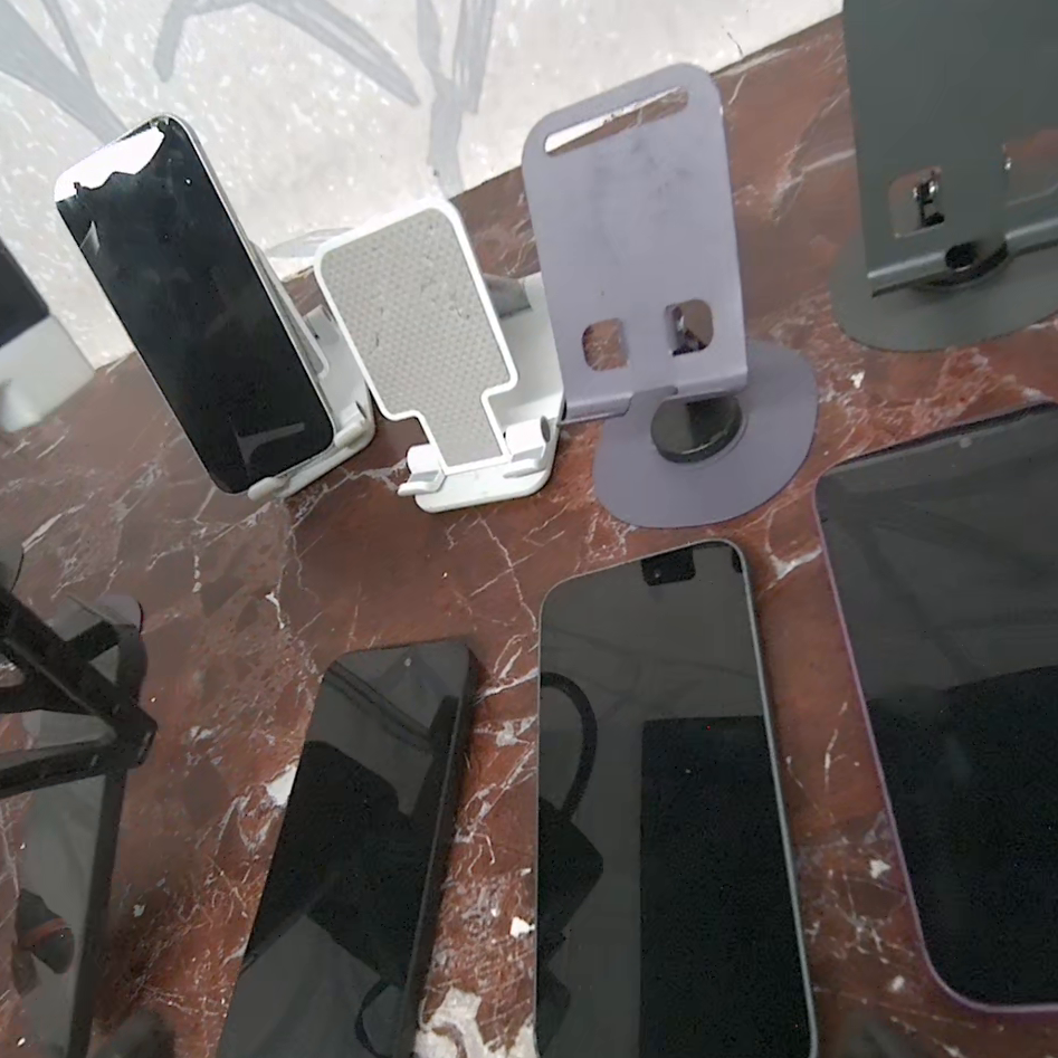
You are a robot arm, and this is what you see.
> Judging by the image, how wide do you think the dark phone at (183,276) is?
7.2 centimetres
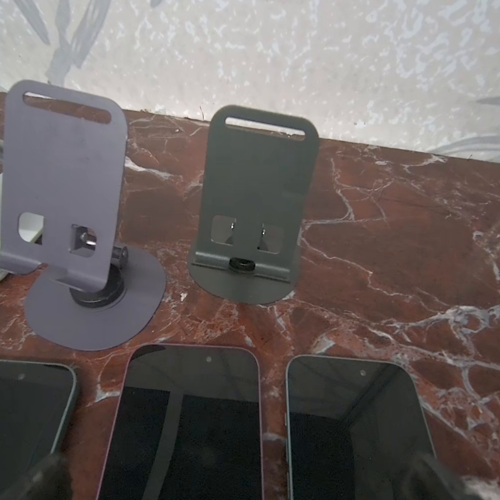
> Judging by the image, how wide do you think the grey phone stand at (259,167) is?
5.8 centimetres
